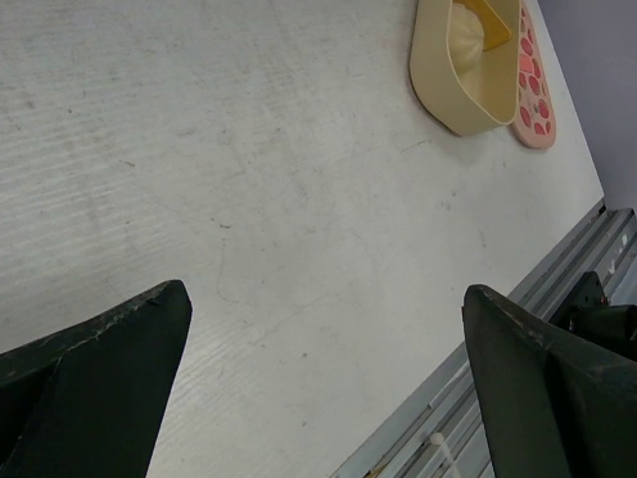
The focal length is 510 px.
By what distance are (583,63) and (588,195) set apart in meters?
0.181

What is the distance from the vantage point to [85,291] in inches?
8.80

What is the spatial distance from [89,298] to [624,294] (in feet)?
2.111

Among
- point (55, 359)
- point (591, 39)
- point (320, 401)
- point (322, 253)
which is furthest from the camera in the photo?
point (591, 39)

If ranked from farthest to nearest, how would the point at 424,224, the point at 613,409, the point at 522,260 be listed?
the point at 522,260 > the point at 424,224 > the point at 613,409

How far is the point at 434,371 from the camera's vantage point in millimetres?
364

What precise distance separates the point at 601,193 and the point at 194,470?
24.21 inches

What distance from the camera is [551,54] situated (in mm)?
614

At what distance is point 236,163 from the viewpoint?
28.6 centimetres

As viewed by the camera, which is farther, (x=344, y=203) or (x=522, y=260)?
(x=522, y=260)

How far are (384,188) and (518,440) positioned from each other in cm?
27.3

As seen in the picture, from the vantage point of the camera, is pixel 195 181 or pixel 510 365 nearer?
pixel 510 365

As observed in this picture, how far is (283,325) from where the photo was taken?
0.938ft

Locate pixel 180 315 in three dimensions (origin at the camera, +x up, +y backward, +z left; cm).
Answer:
(-2.2, -15.0, 4.0)

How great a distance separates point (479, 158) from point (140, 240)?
324 mm

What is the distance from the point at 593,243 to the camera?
606mm

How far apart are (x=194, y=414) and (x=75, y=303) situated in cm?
7.6

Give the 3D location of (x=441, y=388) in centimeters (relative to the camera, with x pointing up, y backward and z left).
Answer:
(-11.1, -36.9, -9.1)

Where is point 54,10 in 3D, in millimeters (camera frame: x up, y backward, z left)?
(105, -236, 122)

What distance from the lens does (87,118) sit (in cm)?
23.7

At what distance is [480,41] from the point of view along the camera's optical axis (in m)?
0.418

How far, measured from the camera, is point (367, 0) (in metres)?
0.390

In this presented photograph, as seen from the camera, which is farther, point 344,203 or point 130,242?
point 344,203
